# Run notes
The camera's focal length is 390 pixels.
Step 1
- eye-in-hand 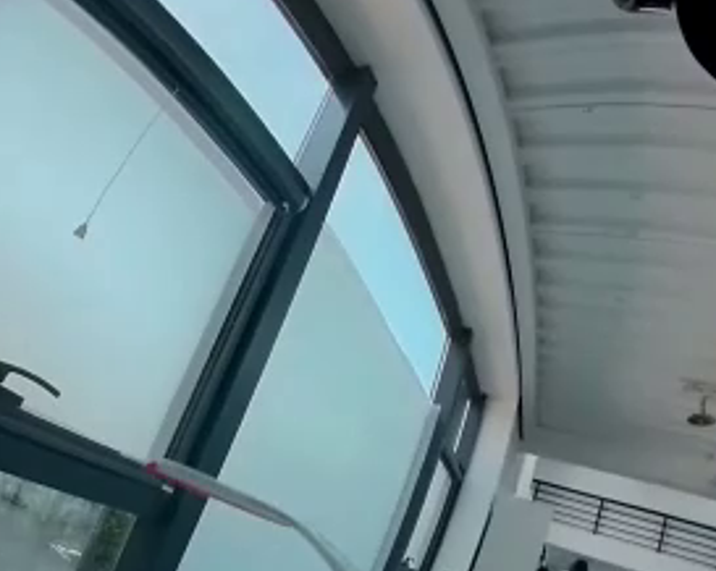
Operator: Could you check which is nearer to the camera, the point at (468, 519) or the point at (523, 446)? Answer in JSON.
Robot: {"result": "point at (468, 519)"}
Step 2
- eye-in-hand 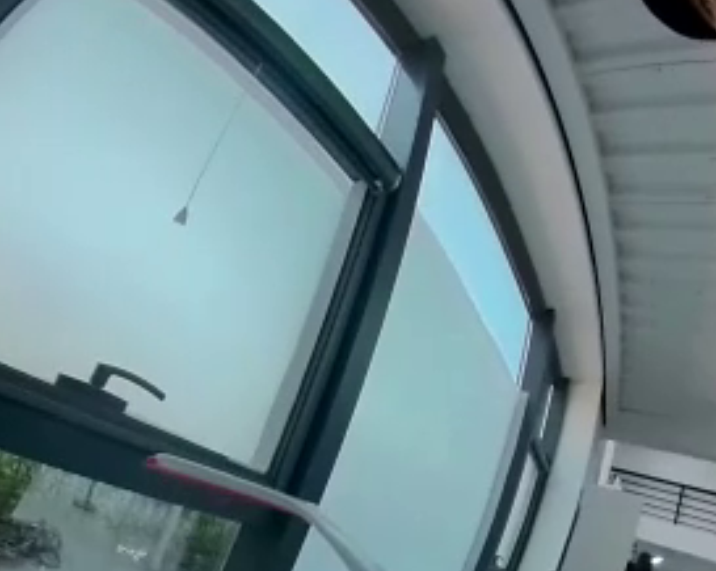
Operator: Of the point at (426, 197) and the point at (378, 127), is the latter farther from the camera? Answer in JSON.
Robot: {"result": false}
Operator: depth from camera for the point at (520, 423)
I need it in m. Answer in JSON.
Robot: {"result_m": 2.3}
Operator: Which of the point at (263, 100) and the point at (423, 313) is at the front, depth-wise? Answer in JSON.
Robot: {"result": "point at (263, 100)"}
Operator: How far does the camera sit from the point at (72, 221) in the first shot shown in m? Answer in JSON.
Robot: {"result_m": 0.6}
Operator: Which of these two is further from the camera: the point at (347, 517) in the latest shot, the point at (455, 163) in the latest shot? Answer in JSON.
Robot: {"result": "point at (455, 163) in the latest shot"}
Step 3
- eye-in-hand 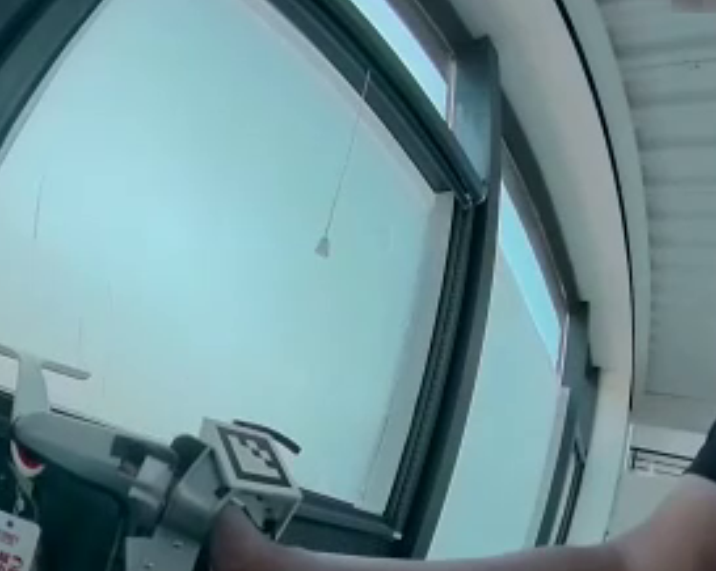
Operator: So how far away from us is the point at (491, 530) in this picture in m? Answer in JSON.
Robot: {"result_m": 1.3}
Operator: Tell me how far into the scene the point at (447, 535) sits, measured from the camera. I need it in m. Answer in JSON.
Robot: {"result_m": 1.0}
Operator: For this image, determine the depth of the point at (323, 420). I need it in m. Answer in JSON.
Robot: {"result_m": 0.6}
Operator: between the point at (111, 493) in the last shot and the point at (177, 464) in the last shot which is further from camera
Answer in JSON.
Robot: {"result": "point at (177, 464) in the last shot"}
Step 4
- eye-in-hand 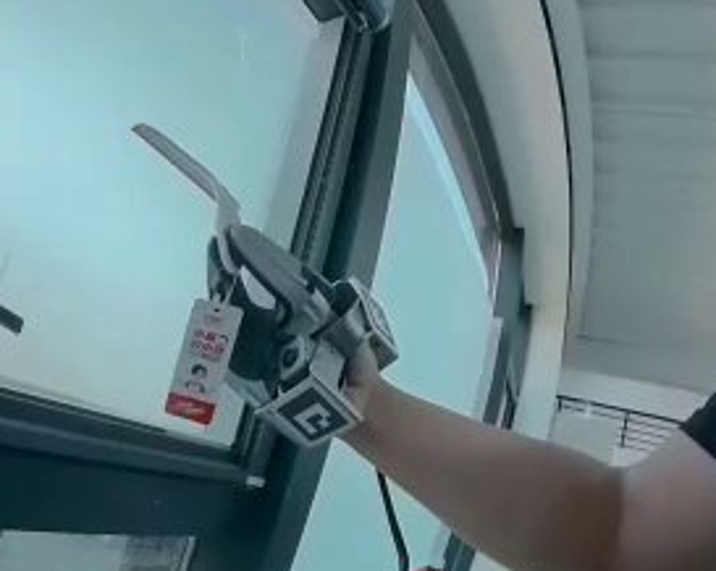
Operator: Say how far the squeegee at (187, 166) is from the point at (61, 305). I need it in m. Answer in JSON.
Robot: {"result_m": 0.2}
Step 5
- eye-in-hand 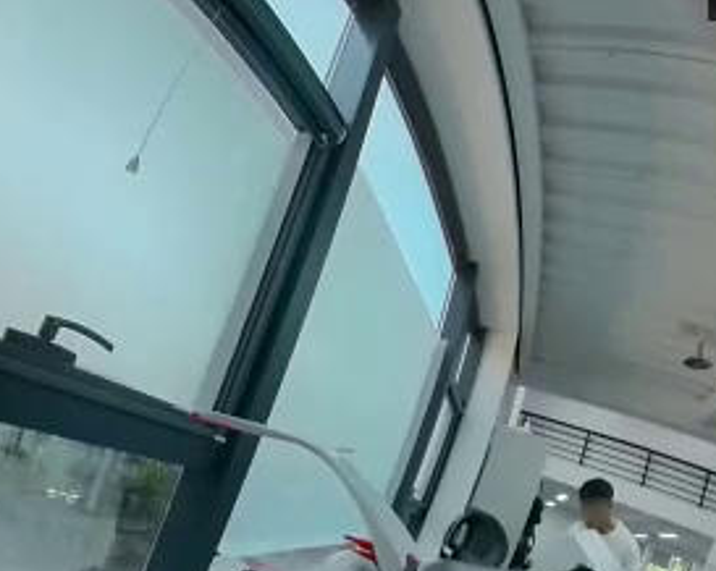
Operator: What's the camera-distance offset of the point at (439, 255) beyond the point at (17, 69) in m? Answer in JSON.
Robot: {"result_m": 2.0}
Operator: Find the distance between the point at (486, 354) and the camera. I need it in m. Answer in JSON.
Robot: {"result_m": 3.6}
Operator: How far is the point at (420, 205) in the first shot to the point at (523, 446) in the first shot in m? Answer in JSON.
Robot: {"result_m": 3.3}
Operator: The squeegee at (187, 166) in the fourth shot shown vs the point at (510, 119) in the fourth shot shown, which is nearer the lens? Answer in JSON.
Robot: {"result": "squeegee at (187, 166) in the fourth shot shown"}
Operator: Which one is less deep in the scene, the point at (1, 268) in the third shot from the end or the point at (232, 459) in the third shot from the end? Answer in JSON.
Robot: {"result": "point at (232, 459) in the third shot from the end"}
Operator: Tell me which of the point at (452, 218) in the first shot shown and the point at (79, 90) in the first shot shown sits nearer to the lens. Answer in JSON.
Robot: {"result": "point at (79, 90) in the first shot shown"}
